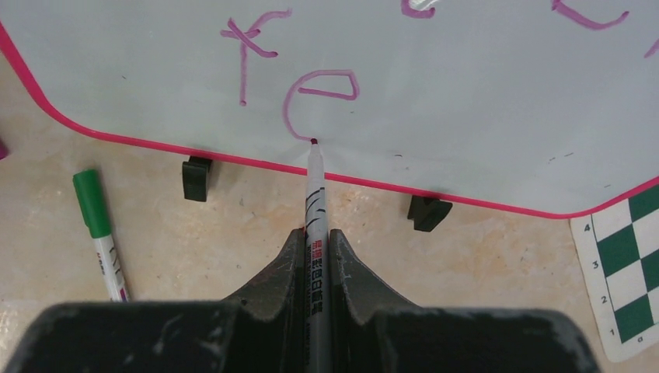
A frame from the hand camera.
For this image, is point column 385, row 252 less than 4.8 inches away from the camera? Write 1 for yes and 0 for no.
0
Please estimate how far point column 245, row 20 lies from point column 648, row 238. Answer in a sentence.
distance from point column 245, row 20 to point column 648, row 238 is roughly 14.5 inches
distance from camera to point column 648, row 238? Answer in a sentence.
Looking through the camera, point column 648, row 238 is about 11.4 inches away.
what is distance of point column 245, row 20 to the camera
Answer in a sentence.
The camera is separated from point column 245, row 20 by 4.7 inches.
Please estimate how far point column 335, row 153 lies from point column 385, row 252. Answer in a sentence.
The distance from point column 335, row 153 to point column 385, row 252 is 3.9 inches.
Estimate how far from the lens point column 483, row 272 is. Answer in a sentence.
Measured from the camera, point column 483, row 272 is 10.6 inches away.
